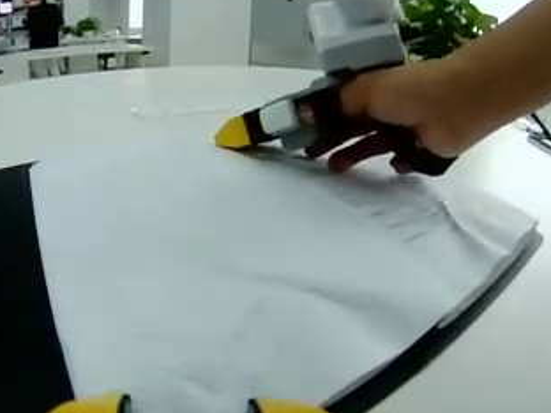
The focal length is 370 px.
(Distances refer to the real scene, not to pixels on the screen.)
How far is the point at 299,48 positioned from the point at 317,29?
330.8 centimetres

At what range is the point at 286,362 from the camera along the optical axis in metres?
0.14

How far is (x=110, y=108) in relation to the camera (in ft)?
1.63

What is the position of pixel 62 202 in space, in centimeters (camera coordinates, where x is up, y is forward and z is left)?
(0.5, 23.1, 14.8)

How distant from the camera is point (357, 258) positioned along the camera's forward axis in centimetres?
20.4

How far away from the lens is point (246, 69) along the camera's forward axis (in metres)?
1.06

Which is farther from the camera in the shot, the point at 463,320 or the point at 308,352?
the point at 463,320

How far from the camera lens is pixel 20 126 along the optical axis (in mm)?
401

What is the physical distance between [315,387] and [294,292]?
54 mm

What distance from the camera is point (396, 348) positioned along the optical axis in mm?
149

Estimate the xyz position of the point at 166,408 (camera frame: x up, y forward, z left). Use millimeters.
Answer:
(-70, 111, 35)

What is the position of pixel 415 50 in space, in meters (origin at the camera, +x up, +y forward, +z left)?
(0.373, 0.803, -0.357)

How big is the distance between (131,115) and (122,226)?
301 mm

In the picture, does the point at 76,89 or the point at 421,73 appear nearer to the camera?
the point at 421,73

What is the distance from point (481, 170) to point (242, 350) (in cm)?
44.2

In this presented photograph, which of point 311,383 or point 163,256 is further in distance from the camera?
point 163,256

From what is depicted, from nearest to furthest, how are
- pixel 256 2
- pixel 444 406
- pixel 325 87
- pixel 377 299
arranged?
pixel 444 406 < pixel 377 299 < pixel 325 87 < pixel 256 2

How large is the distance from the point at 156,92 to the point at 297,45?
9.882 feet

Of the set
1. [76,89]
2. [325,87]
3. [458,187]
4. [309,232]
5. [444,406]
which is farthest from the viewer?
[76,89]

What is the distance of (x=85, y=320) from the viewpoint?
0.457ft

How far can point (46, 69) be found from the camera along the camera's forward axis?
368.1cm

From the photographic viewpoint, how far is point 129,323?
143mm

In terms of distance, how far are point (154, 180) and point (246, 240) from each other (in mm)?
103
